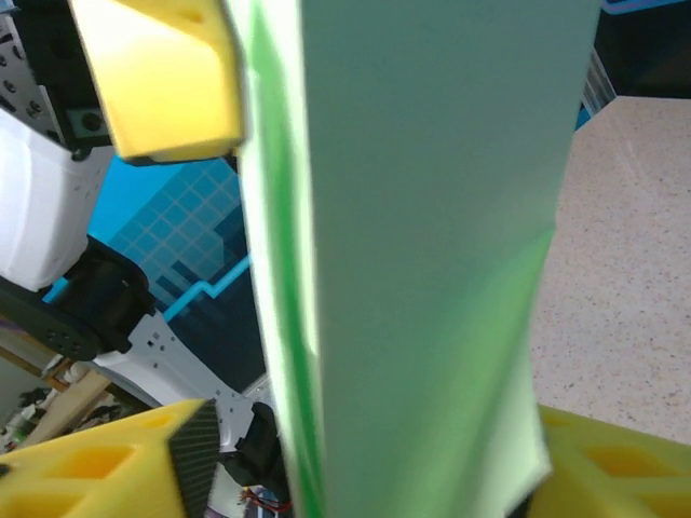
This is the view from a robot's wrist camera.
### farther from camera: the spot at pixel (549, 434) than the spot at pixel (95, 235)? (yes/no)
no

### am i right that the spot at pixel (189, 384) is further from camera than the spot at pixel (674, 421)
(yes/no)
yes

### Give the depth of the spot at pixel (646, 381) relative to the camera. Roughly is fine.
39 centimetres

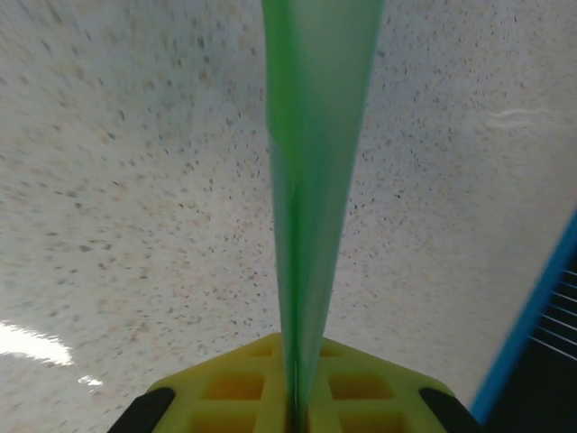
### farther from camera: the spot at pixel (29, 106) than the spot at pixel (355, 173)? (yes/no)
no

### am i right that the spot at pixel (154, 317) is further from camera than the spot at pixel (58, 166)
(yes/no)
yes

### Give the depth of the spot at pixel (104, 407) relative to the camera. Roughly is fine.
19 centimetres

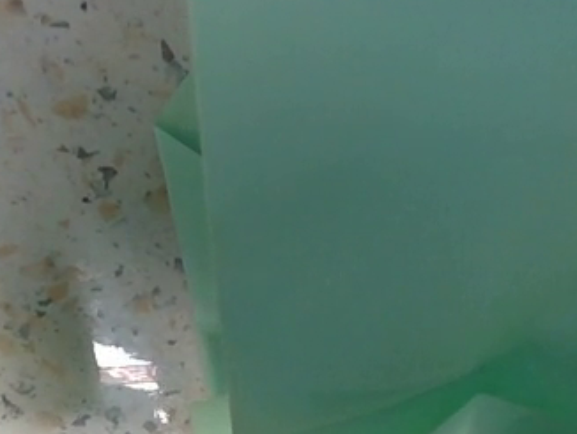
### Give the depth of the spot at pixel (183, 7) relative to the camera. Roughly is fine.
9 centimetres

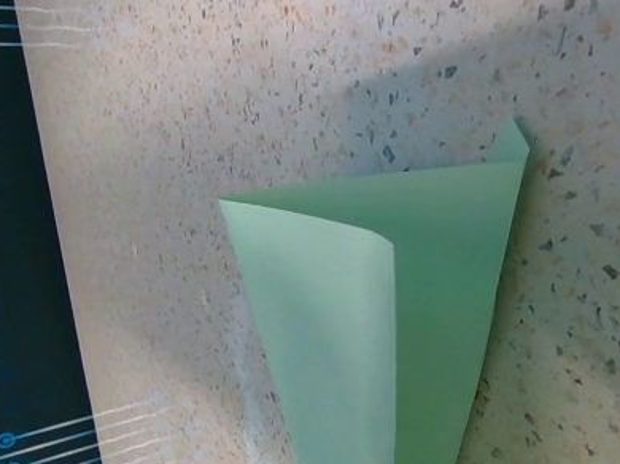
### Give the depth of the spot at pixel (105, 234) relative to the camera. Roughly is fine.
47 centimetres

